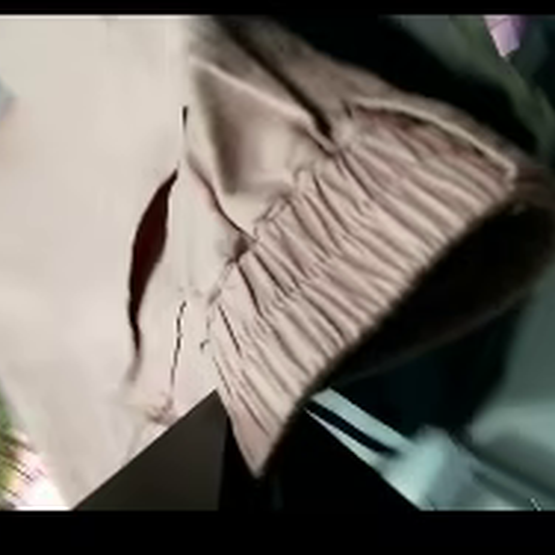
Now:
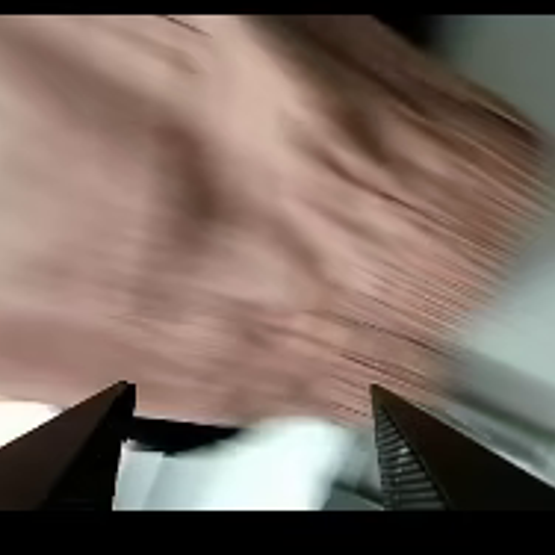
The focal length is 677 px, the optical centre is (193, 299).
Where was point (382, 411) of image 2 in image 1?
on the gripper
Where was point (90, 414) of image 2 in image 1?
on the gripper
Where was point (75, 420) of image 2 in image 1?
on the gripper
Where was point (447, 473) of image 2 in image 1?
on the gripper
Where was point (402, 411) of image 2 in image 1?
on the gripper
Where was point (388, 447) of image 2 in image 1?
on the gripper
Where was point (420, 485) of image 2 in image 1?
on the gripper
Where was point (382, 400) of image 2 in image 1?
on the gripper
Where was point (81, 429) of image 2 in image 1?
on the gripper
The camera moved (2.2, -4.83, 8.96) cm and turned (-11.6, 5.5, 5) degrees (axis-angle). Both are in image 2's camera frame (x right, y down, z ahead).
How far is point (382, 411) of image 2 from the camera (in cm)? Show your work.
In image 1: it moves with the camera, so can't triangulate
Estimated depth ≈ 15.1 cm
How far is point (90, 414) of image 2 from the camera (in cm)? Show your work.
In image 1: it moves with the camera, so can't triangulate
Estimated depth ≈ 14.3 cm
